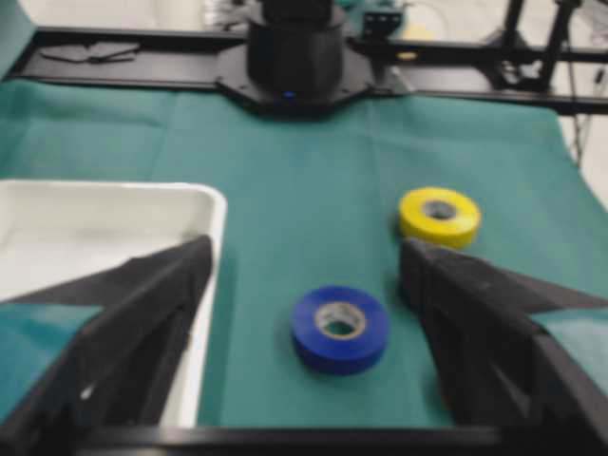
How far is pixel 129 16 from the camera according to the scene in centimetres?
297.4

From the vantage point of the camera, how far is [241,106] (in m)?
0.780

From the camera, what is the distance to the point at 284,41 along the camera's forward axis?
750 mm

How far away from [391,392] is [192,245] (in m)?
0.315

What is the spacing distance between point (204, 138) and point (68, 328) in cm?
62.7

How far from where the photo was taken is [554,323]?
0.093 meters

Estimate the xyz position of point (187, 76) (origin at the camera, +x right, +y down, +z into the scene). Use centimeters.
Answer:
(-15.0, -20.8, 85.3)

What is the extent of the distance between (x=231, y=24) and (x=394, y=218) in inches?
112.24

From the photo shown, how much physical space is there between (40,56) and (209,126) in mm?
342

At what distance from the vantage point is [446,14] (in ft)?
11.184

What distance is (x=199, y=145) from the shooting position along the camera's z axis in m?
0.696

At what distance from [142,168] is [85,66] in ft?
0.998

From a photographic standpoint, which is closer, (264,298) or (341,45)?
(264,298)

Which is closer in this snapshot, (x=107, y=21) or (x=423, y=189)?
(x=423, y=189)

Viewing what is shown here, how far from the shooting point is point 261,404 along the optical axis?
0.416m

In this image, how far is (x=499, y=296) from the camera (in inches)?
4.19

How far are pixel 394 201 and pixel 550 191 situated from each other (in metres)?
0.176

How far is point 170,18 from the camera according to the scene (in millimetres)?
2428

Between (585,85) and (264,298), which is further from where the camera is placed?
(585,85)

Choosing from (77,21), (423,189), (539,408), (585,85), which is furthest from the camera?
(77,21)

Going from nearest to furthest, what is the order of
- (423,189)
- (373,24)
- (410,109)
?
(423,189) → (410,109) → (373,24)

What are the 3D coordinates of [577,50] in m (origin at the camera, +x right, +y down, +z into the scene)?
(0.452, -0.276, 0.958)

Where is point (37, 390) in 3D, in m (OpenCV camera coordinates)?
(-0.039, 0.025, 0.091)
